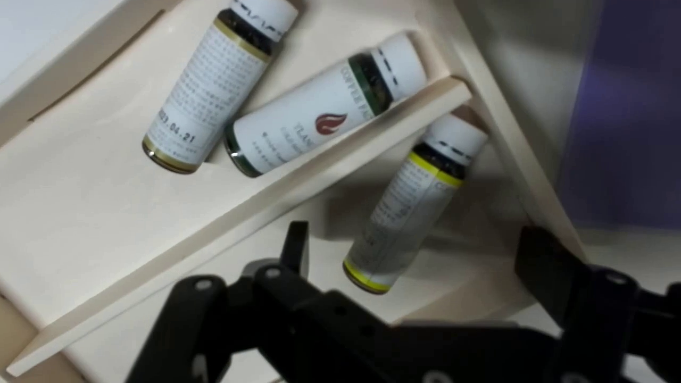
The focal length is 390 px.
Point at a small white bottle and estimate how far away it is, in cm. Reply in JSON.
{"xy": [426, 182], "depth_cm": 14.4}
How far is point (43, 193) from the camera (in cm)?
18.0
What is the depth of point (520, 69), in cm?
15.3
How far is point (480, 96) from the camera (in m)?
0.13
